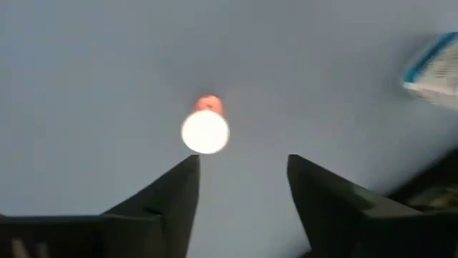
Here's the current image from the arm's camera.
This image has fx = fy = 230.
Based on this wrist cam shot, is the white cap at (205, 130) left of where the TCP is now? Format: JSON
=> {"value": true}
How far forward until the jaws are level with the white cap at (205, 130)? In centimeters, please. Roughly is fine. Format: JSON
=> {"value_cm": 4}
